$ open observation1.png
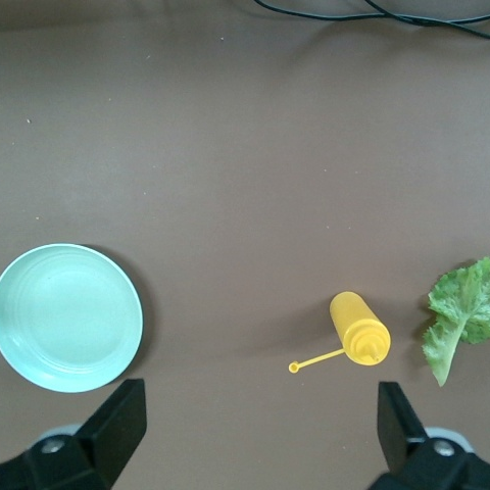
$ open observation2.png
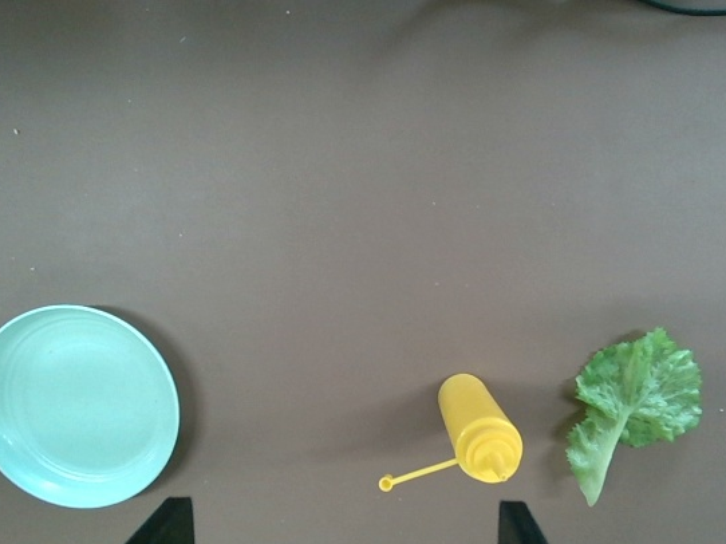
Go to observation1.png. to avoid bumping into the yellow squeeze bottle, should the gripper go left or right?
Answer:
Left
